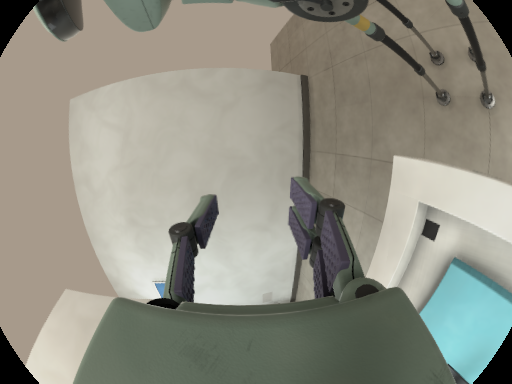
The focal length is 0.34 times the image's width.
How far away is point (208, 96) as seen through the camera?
155.8 cm

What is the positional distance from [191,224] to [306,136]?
2041 mm

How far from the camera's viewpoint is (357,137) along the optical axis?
123.6cm

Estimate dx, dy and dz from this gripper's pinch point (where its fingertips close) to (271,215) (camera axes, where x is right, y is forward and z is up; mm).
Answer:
(190, 1971, -270)

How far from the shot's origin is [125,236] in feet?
5.479

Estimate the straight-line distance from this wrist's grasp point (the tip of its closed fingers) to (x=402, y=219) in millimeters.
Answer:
198

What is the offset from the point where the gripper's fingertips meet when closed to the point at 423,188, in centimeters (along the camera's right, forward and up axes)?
(19.7, 0.7, 2.0)

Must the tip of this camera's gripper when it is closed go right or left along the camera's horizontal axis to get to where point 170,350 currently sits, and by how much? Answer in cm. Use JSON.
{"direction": "left", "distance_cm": 1.6}

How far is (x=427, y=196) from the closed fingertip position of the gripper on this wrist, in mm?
199

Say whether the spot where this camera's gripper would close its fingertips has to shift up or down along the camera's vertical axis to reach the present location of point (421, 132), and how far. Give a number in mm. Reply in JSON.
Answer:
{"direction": "up", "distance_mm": 375}

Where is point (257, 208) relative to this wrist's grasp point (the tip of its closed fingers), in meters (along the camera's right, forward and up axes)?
(0.019, 1.897, -0.177)

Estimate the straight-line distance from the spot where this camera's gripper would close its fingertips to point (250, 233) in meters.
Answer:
2.022

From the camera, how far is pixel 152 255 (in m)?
1.824

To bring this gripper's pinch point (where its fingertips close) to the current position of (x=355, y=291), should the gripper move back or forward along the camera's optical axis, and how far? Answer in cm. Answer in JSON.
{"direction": "back", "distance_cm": 9.2}

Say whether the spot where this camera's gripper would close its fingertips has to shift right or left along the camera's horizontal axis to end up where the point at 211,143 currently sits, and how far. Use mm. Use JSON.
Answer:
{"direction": "left", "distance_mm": 455}

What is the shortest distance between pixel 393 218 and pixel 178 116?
72.70 inches

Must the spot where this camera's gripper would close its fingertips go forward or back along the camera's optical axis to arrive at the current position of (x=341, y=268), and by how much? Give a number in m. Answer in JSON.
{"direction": "back", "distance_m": 0.079}

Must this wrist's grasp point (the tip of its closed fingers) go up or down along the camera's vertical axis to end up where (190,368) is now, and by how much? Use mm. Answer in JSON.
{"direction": "down", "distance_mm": 17}

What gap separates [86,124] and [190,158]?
141.9 cm

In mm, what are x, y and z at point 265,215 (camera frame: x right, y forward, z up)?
(114, 2079, -282)
